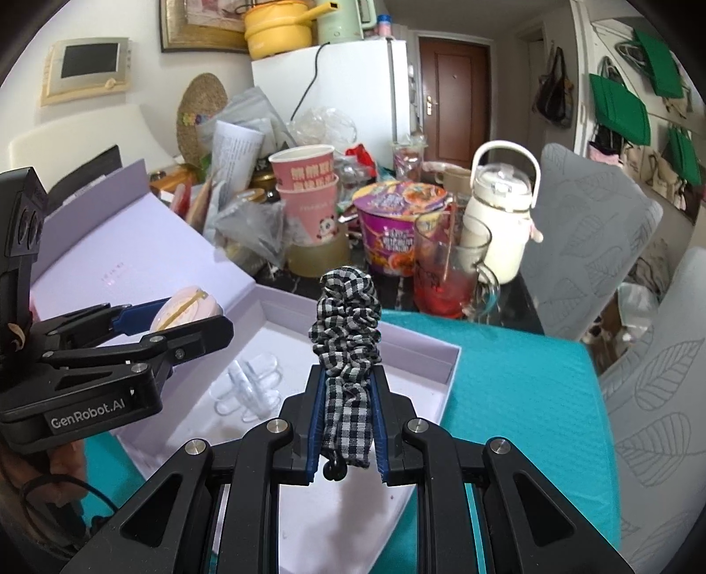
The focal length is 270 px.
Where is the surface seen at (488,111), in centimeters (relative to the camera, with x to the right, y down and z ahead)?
(181.7, -244.7, 251.3)

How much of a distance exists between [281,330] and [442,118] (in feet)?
12.195

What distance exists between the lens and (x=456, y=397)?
0.751 feet

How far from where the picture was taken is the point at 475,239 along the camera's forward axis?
270mm

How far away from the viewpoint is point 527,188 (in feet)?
0.881

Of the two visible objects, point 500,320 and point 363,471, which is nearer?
point 363,471

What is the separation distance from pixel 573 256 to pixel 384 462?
24.03 inches

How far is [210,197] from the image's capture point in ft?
1.085

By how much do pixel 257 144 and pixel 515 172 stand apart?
0.397m

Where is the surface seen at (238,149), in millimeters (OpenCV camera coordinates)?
(-181, -251, 375)

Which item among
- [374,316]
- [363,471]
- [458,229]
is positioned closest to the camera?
[374,316]

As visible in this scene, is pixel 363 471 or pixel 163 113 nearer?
pixel 363 471

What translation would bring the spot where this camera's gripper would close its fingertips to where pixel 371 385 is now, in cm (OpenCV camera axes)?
(0.9, -0.3, -2.4)

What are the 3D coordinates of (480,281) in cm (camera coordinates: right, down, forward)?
(16.3, -2.4, 30.5)

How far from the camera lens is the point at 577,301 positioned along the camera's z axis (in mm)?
398

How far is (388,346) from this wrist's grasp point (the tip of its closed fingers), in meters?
0.120

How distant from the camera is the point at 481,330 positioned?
0.276 m

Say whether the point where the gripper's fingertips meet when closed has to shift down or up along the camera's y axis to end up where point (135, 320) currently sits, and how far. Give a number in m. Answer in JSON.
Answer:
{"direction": "up", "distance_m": 0.024}

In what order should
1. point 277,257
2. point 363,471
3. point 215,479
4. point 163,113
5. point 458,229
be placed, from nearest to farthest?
point 215,479, point 363,471, point 458,229, point 277,257, point 163,113

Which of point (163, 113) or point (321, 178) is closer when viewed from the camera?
point (321, 178)

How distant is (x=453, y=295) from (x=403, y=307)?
72 mm

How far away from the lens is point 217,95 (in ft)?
1.533

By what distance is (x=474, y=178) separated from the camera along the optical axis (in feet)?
1.007

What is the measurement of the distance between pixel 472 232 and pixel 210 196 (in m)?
0.347

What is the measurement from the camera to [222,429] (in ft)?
0.718

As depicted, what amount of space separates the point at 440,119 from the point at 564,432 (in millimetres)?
3775

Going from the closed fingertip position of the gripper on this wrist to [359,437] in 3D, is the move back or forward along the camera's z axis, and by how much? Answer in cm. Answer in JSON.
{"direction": "back", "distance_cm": 3.4}
